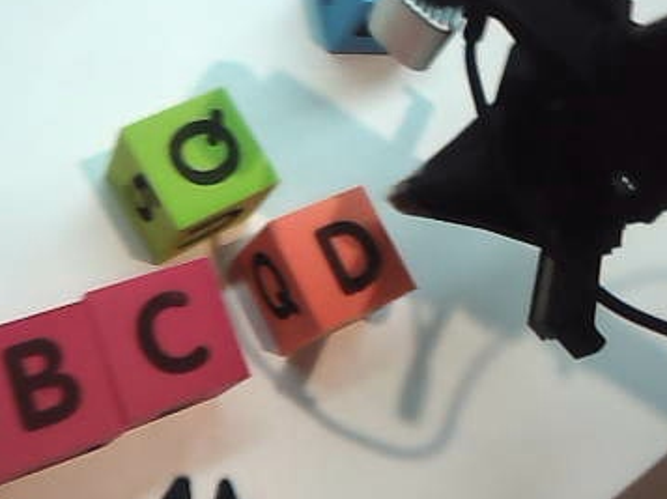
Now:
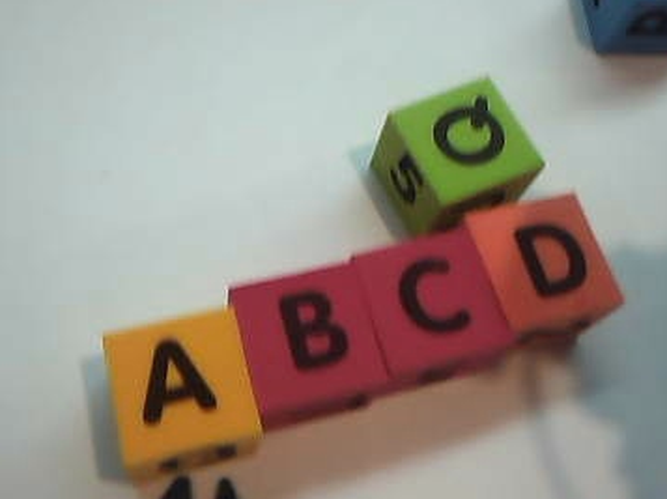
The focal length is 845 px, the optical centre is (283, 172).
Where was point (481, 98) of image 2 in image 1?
[215, 110]
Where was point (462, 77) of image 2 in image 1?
[196, 86]
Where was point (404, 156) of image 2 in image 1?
[138, 174]
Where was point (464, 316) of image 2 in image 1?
[203, 351]
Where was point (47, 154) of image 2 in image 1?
out of view
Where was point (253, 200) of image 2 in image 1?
out of view
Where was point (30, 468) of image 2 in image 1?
out of view
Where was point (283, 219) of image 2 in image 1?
[8, 244]
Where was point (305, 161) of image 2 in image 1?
[32, 176]
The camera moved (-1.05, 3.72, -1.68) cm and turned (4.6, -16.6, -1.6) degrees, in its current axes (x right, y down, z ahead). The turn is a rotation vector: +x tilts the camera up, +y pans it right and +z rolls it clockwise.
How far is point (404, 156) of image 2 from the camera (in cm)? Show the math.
Match in image 1: (138, 174)
Lens distortion: small
Corrected for the turn = (138, 174) rotated by (-4.6, 16.6, 1.6) degrees = (384, 242)
Shift in y = 242 - 156 = 86 px
Pixels from centre = 242 - 172 = 70 px
Depth = (focal length * move down - pixels from centre * move ahead) / shift = (845 * 3.72 - 70 * (-1.68)) / 86 = (3143.4 - (-117.6)) / 86 = 3261 / 86 = 37.9 cm
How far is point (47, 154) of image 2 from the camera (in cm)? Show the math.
Match in image 1: out of view, so can't triangulate
Depth by eye ≈ 40.4 cm
